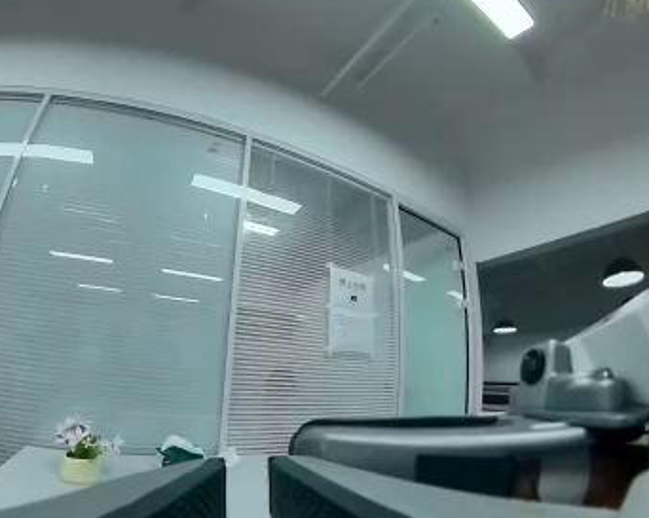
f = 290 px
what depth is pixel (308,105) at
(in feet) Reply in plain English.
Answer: 6 feet or so.
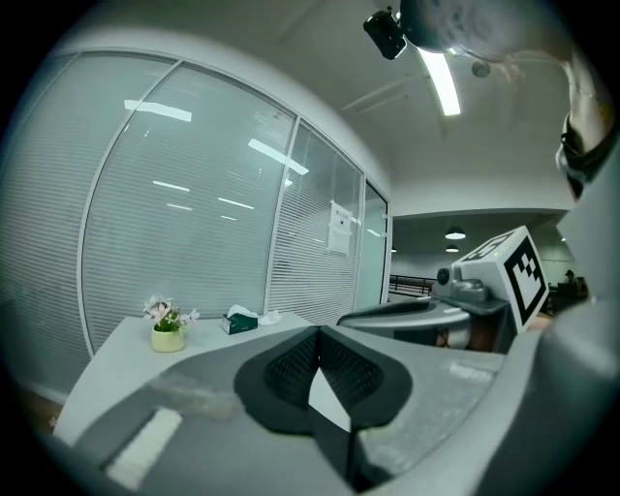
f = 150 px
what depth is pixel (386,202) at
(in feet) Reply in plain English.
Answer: 7 feet or so.
